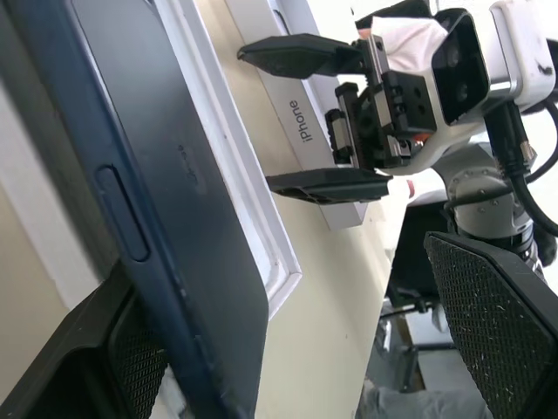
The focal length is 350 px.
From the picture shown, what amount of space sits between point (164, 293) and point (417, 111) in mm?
172

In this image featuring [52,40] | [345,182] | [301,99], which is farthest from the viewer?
[301,99]

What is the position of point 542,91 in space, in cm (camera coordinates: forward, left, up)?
(14.4, -11.2, 5.1)

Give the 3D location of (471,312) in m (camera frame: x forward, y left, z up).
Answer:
(0.078, -0.044, -0.023)

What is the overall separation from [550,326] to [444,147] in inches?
6.17

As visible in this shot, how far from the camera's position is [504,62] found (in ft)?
0.471

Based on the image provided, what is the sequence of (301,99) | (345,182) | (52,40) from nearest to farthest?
1. (52,40)
2. (345,182)
3. (301,99)

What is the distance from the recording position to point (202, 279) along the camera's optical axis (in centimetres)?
7.2

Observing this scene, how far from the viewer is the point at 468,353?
0.079 metres

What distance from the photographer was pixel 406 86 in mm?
187

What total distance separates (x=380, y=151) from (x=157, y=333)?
17.9 cm

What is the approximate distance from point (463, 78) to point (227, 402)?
166 mm

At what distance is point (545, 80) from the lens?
0.142m

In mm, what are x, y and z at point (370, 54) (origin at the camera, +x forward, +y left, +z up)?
(195, -53, 90)

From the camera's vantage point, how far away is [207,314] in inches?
2.70

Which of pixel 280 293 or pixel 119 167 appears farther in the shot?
pixel 280 293

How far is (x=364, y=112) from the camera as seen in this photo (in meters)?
0.215

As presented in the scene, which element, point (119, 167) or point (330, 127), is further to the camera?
point (330, 127)

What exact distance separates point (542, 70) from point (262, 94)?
190 mm

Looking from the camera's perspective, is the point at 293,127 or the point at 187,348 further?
the point at 293,127

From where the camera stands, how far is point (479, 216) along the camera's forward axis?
280 mm

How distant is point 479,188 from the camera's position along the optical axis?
264 mm

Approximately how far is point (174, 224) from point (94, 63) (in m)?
0.033
